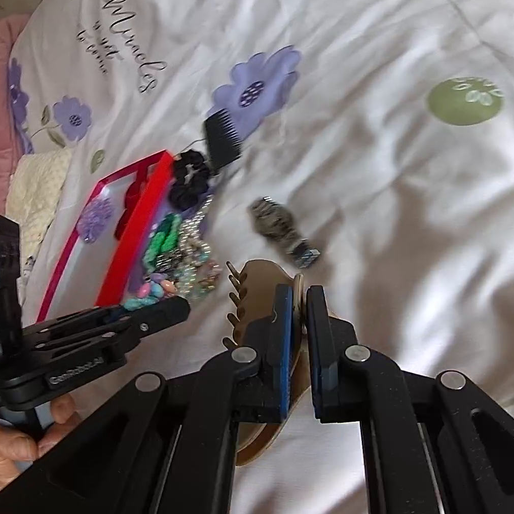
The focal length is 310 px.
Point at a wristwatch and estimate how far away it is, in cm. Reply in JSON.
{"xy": [284, 233], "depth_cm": 25.1}
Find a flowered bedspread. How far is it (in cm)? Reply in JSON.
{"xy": [390, 94], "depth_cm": 26.9}
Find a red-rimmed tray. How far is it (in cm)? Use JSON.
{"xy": [137, 220], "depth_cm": 33.8}
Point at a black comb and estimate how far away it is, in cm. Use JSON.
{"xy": [224, 137], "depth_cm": 40.8}
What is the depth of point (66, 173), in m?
0.633
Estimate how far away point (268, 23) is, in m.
0.432
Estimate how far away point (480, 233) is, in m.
0.157
